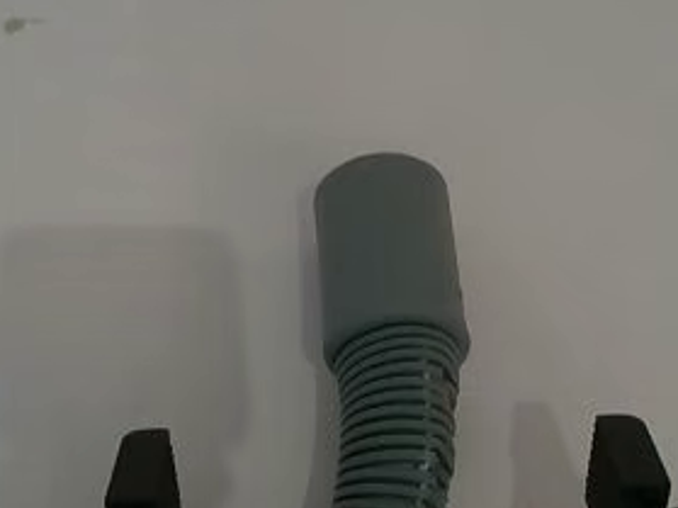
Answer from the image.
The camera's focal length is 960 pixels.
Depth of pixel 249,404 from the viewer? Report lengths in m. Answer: Approx. 0.190 metres.
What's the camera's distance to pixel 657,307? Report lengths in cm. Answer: Approx. 20.6 centimetres.
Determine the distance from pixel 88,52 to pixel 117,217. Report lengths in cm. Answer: Approx. 6.1 centimetres.
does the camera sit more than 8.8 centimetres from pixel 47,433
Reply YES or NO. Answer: YES.
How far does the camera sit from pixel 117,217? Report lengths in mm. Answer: Approx. 222 millimetres.
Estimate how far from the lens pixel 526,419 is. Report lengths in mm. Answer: Approx. 188 millimetres.
